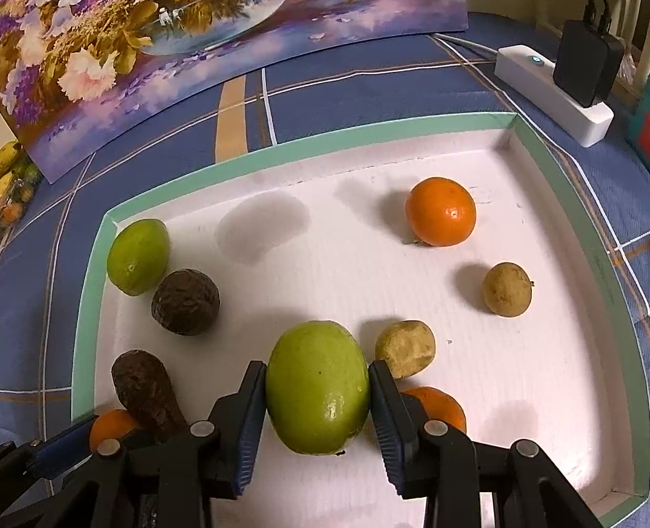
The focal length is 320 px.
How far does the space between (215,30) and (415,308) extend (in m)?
0.324

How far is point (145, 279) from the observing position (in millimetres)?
164

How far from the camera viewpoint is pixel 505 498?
54mm

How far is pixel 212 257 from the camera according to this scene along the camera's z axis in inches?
7.13

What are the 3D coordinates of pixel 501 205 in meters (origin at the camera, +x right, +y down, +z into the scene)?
(0.102, -0.036, 0.162)

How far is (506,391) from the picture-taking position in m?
0.119

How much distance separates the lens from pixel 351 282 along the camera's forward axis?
6.20 inches

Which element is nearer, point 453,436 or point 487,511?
point 453,436

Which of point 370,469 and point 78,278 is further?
point 78,278

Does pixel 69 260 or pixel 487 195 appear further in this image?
pixel 69 260

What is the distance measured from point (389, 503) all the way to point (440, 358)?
70 mm

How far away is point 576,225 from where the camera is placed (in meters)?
0.129

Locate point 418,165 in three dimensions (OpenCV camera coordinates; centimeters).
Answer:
(5.8, -6.2, 18.4)

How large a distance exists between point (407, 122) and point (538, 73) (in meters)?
0.156

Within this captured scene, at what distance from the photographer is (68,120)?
263 mm

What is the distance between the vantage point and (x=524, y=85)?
0.203 meters
